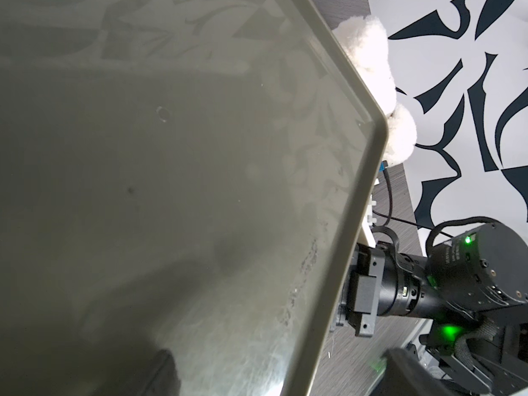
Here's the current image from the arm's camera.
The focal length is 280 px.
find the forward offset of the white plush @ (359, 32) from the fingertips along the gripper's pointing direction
around 37.5 cm
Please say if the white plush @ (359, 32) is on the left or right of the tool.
right
